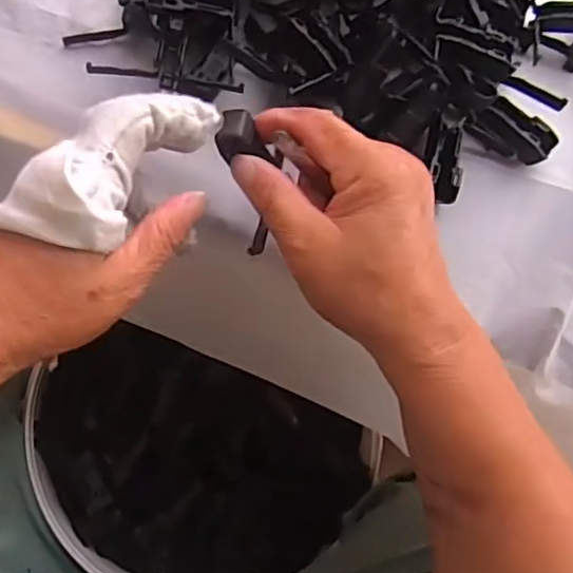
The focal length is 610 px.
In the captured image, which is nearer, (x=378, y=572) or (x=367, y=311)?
(x=367, y=311)

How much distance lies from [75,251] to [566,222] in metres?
0.26

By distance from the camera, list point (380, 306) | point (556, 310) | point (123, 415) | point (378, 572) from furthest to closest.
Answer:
point (123, 415), point (378, 572), point (556, 310), point (380, 306)

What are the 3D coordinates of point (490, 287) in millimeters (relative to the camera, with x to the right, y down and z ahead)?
(106, 1, 339)

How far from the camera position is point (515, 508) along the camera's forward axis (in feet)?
0.86

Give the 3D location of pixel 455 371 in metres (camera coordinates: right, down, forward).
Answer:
(0.067, 0.035, 0.257)

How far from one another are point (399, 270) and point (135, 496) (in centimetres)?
31.0

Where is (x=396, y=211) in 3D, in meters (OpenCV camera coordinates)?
(0.042, -0.030, 0.249)

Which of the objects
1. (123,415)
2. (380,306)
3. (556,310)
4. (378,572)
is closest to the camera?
(380,306)

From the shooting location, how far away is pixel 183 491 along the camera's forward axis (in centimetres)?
46.2

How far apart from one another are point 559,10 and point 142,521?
44.2 centimetres

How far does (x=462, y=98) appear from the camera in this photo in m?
0.32

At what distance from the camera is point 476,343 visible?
0.27 m

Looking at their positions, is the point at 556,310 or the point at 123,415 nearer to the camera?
the point at 556,310

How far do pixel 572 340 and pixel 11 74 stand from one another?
1.110ft

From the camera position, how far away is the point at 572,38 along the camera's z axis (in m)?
0.38

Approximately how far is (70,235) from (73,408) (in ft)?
0.90

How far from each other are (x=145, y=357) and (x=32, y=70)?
0.727ft

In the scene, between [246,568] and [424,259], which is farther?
[246,568]

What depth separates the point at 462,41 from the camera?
0.32 metres

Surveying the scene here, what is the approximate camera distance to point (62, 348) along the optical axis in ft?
0.81

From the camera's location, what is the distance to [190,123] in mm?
259

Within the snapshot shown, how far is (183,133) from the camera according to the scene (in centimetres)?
25.8
